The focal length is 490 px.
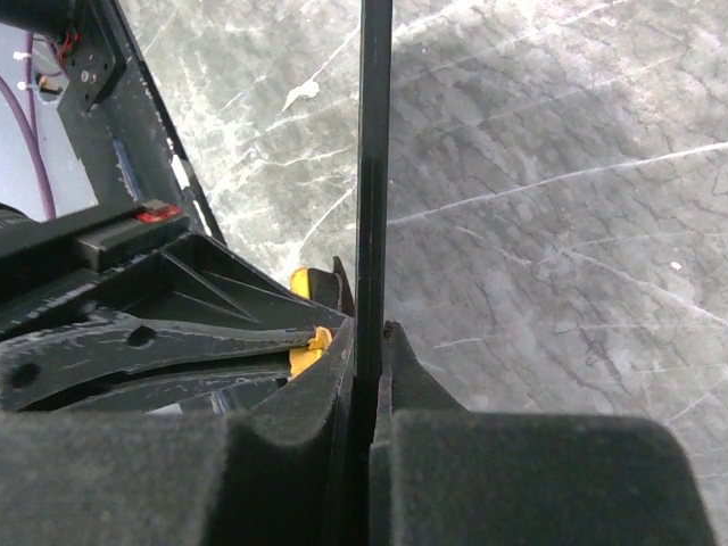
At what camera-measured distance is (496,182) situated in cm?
25.7

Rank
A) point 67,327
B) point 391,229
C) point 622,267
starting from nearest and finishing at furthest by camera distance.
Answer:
point 67,327, point 622,267, point 391,229

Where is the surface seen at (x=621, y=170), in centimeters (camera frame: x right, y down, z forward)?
(12.0, -4.8, 22.1)

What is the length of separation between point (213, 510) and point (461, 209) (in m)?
0.251

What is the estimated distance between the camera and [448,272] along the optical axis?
277 millimetres

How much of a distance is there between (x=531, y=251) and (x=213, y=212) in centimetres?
25.0

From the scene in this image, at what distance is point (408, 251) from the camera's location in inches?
11.45

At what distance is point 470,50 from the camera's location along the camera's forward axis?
0.851 ft

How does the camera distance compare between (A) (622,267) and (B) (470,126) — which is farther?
(B) (470,126)

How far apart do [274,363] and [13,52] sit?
56.9 cm

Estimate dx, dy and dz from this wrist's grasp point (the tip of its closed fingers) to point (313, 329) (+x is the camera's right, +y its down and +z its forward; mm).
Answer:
(-23, 4, 46)

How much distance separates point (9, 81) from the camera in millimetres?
564

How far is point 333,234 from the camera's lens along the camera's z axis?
1.060 ft

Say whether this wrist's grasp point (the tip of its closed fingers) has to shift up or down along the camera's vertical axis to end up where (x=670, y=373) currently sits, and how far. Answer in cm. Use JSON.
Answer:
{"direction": "down", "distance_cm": 2.8}

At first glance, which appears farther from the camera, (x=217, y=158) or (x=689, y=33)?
(x=217, y=158)

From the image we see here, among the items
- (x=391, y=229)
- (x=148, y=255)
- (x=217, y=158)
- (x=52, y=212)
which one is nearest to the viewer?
(x=148, y=255)

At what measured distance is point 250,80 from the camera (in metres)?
0.356

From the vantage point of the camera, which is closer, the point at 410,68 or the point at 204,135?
the point at 410,68

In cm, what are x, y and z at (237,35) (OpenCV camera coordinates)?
(-9.1, -17.1, 36.0)

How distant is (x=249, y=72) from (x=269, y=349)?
0.245 m

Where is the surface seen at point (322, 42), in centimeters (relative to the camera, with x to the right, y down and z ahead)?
(-2.6, -14.7, 31.6)

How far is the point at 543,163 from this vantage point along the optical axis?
24.2 cm

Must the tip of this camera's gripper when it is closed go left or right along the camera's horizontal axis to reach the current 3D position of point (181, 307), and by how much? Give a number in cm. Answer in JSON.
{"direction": "left", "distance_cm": 7.2}

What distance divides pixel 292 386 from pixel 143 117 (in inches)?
16.13

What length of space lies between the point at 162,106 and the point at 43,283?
29.8cm

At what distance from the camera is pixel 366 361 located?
10.6cm

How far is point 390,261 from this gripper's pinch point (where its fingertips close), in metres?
0.153
